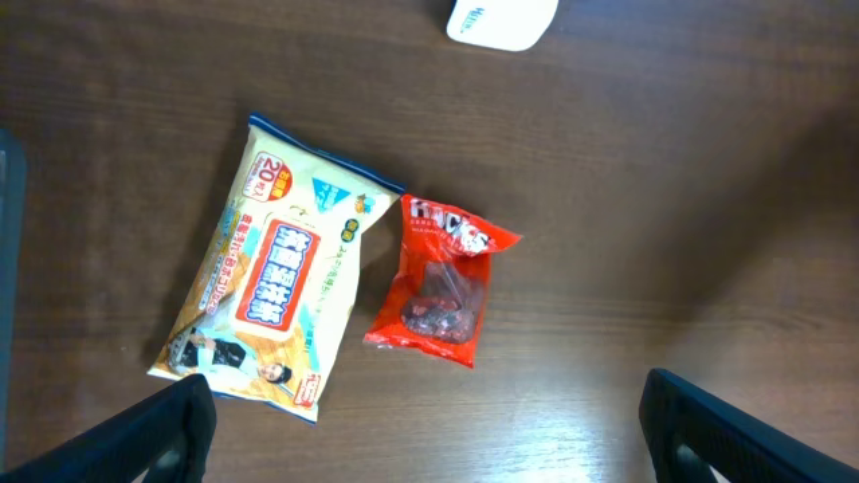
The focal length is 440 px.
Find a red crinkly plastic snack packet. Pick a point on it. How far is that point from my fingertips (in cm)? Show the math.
Where the fingertips would meet: pixel (426, 396), depth ~ 9.5 cm
Red crinkly plastic snack packet: pixel (431, 315), depth ~ 36.1 cm
Forward = object depth - fingertip depth = 36.1 - 9.5 = 26.6 cm
Right of the fingertips ~ 0.1 cm
Down from the fingertips ~ 2.7 cm
Total distance = sqrt(forward**2 + right**2 + down**2) = sqrt(26.6**2 + 0.1**2 + 2.7**2) = 26.7 cm
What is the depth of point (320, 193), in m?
0.353
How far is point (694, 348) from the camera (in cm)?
48.4
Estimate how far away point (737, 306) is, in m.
0.501
